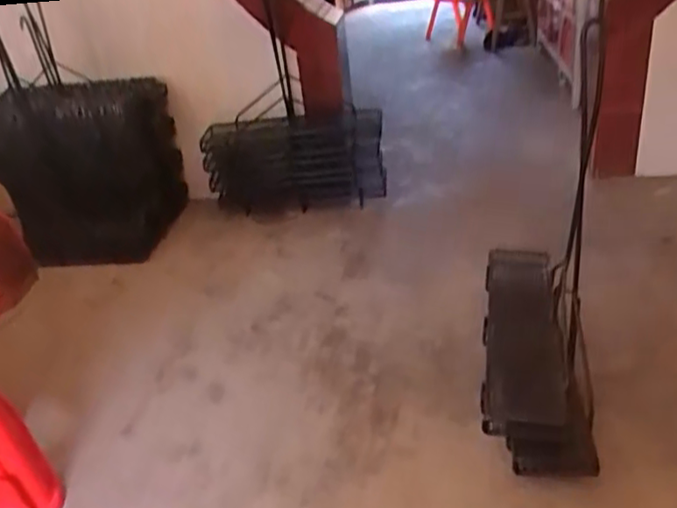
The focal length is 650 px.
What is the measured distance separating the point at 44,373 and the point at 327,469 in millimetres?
850

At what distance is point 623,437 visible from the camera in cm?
128.5

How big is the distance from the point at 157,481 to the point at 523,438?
0.77 m

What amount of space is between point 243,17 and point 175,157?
2.008ft

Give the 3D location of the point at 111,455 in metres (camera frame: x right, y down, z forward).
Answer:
(-0.515, 0.458, 1.479)

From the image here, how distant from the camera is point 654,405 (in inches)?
50.55

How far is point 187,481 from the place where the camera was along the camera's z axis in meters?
1.38

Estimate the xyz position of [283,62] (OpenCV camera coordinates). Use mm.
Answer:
(-206, -714, 2434)

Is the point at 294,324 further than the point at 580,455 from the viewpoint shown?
Yes

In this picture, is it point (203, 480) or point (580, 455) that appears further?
point (203, 480)

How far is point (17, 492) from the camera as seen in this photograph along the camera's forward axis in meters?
1.27

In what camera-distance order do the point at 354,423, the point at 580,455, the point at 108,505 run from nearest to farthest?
the point at 580,455 < the point at 108,505 < the point at 354,423

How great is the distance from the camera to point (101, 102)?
2.41 m

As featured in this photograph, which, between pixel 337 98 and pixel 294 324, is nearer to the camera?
pixel 294 324

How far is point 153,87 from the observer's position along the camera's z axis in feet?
8.20

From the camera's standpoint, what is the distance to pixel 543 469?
3.953ft

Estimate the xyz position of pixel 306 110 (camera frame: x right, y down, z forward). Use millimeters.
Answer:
(-127, -562, 2563)

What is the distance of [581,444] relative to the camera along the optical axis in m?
1.18

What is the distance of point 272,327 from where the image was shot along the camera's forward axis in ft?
5.90

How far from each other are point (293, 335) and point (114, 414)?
48.8 centimetres

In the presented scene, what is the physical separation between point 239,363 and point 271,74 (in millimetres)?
1219

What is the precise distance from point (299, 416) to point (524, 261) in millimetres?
680

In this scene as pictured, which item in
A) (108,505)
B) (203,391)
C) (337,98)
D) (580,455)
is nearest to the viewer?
(580,455)
